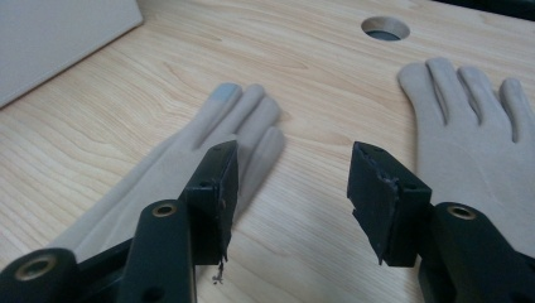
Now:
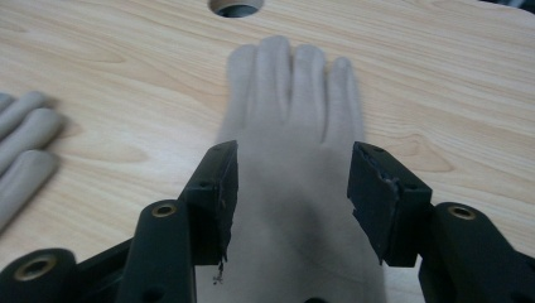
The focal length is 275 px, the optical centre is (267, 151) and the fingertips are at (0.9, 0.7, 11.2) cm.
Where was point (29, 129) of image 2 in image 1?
[267, 111]
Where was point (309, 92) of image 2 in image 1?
[492, 103]
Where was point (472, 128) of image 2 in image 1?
out of view
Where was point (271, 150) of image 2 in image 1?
[473, 144]
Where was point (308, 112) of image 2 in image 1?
[499, 118]
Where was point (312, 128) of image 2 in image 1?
[505, 130]
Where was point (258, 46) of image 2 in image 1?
[424, 64]
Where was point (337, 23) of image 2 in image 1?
[482, 51]
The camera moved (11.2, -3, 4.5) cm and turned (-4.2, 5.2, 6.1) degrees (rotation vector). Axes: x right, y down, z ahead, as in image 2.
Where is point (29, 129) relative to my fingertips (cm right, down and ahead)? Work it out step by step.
Match in image 1: (267, 111)
Lens distortion: small
With the camera's turn undone = (267, 111) rotated by (4.2, -5.2, -6.1) degrees = (236, 92)
Shift in x = 236 − 29 = 207 px
Pixels from centre = 236 − 267 = -31 px
Depth = (focal length × move right − pixels from centre × move ahead) / shift = (275 × 11.2 − (-31) × 4.5) / 207 = (3080 − (-139.5)) / 207 = 3219.5 / 207 = 15.6 cm
Right of the camera = (x − centre x) × depth / focal length = (29 − 267) × 15.6 / 275 = -13.5 cm
Down from the camera = (y − centre y) × depth / focal length = (129 − 151) × 15.6 / 275 = -1.2 cm
Offset = (right, down, depth) − fingertips = (-13.5, -1.2, 15.6) − (0.9, 0.7, 11.2) = (-14.4, -1.9, 4.4) cm
Between the fingers? no
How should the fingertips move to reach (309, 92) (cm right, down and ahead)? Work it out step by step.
Match in image 1: (492, 103)
Lens distortion: small
With the camera's turn undone = (492, 103) rotated by (4.2, -5.2, -6.1) degrees = (450, 64)
Shift in x = 450 − 309 = 141 px
Pixels from centre = 450 − 267 = 183 px
Depth = (focal length × move right − pixels from centre × move ahead) / shift = (275 × 11.2 − 183 × 4.5) / 141 = (3080 − 823.5) / 141 = 2256.5 / 141 = 16.0 cm
Right of the camera = (x − centre x) × depth / focal length = (309 − 267) × 16.0 / 275 = 2.4 cm
Down from the camera = (y − centre y) × depth / focal length = (92 − 151) × 16.0 / 275 = -3.4 cm
Offset = (right, down, depth) − fingertips = (2.4, -3.4, 16.0) − (0.9, 0.7, 11.2) = (1.5, -4.1, 4.8) cm
Between the fingers? no
